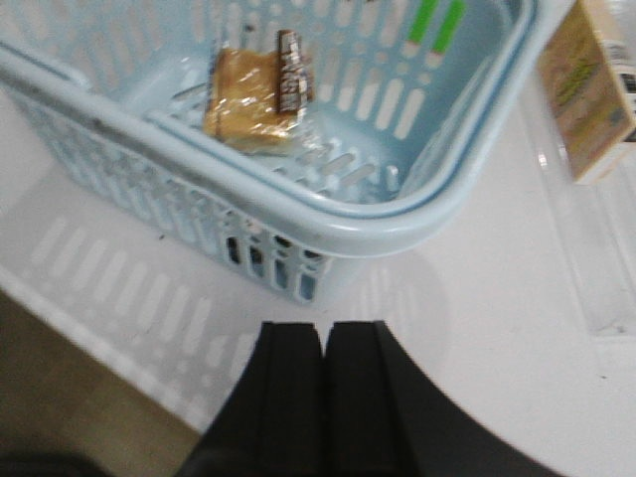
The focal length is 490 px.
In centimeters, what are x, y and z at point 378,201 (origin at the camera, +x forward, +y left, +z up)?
(42.1, -5.4, 2.2)

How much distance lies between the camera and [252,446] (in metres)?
0.074

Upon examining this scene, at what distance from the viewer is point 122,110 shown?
0.698 ft

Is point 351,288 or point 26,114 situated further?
point 351,288

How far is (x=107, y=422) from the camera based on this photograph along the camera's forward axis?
1130mm

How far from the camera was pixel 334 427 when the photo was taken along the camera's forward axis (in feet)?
0.263

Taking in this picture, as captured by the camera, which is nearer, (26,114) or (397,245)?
(397,245)

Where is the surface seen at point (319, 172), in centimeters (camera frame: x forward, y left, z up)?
(42.8, -0.4, 4.8)

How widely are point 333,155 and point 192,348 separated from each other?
20.3cm

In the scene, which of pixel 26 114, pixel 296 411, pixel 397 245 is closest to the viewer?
pixel 296 411

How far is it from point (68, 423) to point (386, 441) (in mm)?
1259

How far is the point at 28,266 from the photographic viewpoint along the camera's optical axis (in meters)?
0.369

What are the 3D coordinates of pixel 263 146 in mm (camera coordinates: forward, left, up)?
(396, 41, 65)

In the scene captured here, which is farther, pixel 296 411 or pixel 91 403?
pixel 91 403

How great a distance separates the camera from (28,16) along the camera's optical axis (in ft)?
1.059

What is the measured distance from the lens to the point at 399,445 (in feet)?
0.244

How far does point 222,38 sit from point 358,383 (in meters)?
0.412

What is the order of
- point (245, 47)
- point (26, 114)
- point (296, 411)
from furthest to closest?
1. point (245, 47)
2. point (26, 114)
3. point (296, 411)

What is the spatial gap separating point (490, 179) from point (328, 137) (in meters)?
0.154

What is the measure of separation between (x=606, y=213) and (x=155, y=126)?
40.8cm

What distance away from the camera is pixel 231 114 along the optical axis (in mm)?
386

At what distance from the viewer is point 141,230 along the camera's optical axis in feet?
1.285

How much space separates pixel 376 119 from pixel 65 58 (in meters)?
0.247
